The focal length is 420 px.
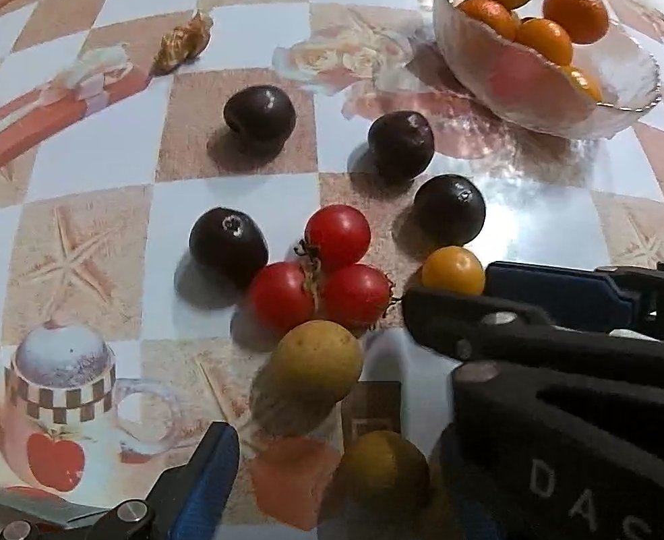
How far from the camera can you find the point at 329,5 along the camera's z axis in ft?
0.68

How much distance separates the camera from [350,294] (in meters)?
0.13

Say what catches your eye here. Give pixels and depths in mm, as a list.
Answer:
- tan fruit (385, 472): 105 mm
- gold wrapper (183, 41): 174 mm
- yellow cherry tomato (453, 270): 134 mm

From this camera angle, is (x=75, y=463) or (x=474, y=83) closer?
(x=75, y=463)

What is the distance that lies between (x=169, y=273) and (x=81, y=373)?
0.05m

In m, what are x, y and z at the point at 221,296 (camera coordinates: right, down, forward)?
(-0.039, 0.009, 0.142)

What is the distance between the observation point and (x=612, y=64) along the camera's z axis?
0.18 meters

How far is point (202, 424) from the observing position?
0.412 feet

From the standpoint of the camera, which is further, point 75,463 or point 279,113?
point 279,113

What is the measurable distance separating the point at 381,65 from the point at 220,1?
0.11 metres

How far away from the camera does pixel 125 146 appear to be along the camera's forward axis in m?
0.16

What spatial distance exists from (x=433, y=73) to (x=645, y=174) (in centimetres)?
13.8

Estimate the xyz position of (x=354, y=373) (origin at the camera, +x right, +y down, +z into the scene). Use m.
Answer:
(0.006, 0.030, 0.118)

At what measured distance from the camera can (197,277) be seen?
14.4 centimetres

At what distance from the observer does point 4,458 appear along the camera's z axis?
11.0cm

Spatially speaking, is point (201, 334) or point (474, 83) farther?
point (474, 83)

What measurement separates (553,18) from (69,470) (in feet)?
1.00

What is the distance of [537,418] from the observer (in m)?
0.05
